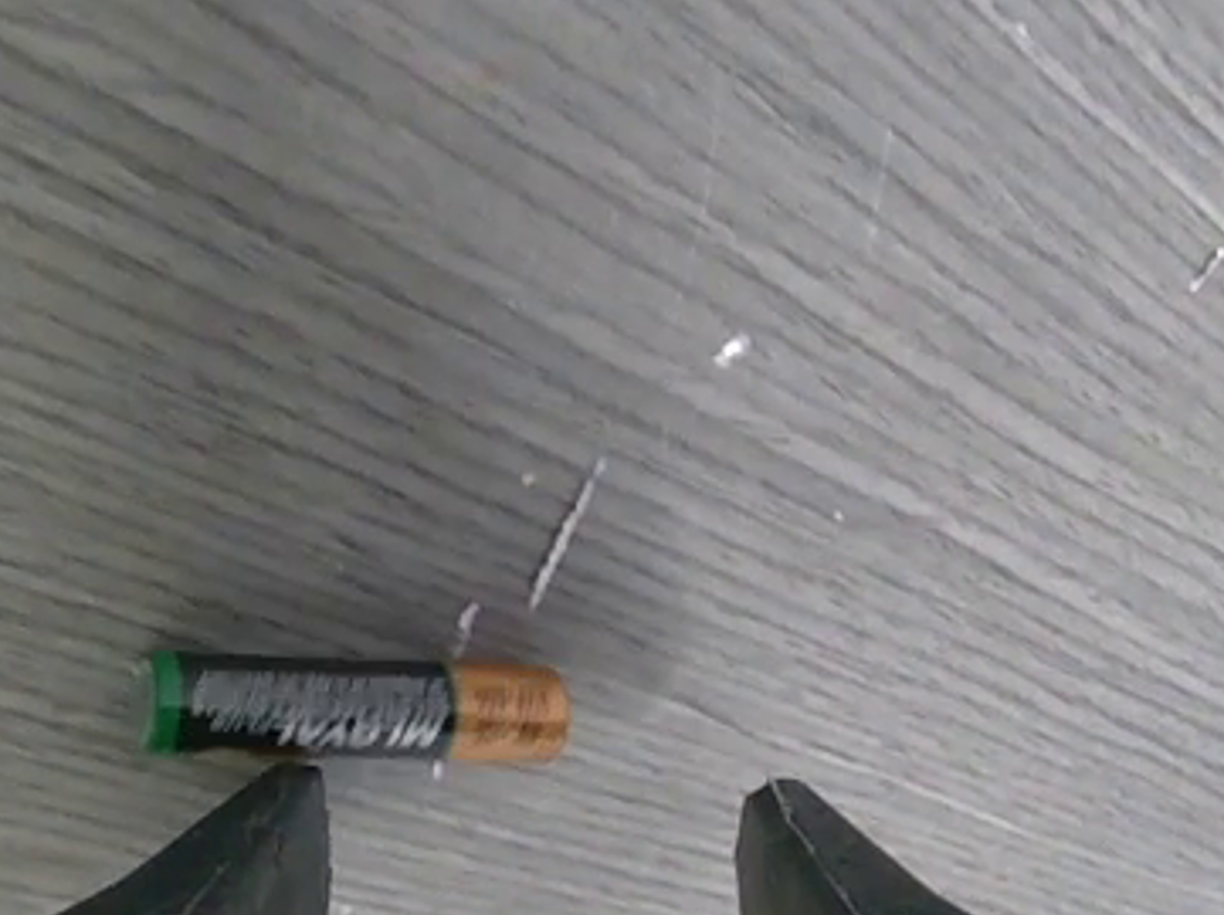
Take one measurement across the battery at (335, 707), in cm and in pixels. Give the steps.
Real span ≈ 4.4 cm
Edge pixels: (149, 701), (570, 715)
Span in pixels = √((570 − 149)² + (715 − 701)²) = 421 px
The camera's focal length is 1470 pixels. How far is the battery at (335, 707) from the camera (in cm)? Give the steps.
Distance from the camera = focal length × real span ÷ span in pixels = 1470 × 4.4 ÷ 421 = 15.4 cm
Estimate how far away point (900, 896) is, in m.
0.10
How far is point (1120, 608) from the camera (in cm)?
19.4
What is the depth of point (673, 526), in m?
0.16
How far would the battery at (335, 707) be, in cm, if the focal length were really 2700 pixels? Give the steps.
Distance from the camera = focal length × real span ÷ span in pixels = 2700 × 4.4 ÷ 421 = 28.2 cm
